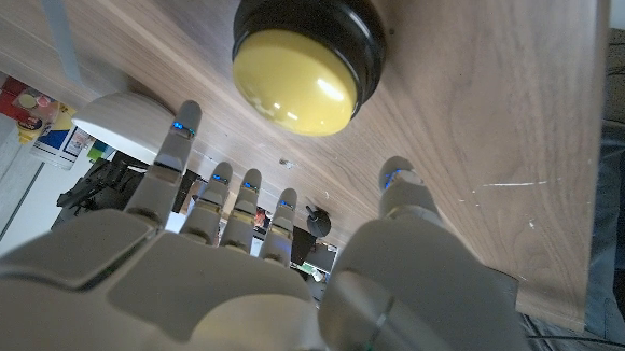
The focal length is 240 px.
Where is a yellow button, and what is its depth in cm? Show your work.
Pixel: (293, 78)
Endpoints: (237, 53), (352, 111)
Size in pixels = sqrt((352 - 237)^2 + (111 - 53)^2) = 129 px
Physical size ≈ 6.4 cm
Distance from the camera = focal length * physical size / size in pixels = 240 * 6.4 / 129 = 11.9 cm
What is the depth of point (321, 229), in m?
0.522
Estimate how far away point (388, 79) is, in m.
0.140
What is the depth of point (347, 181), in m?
0.312
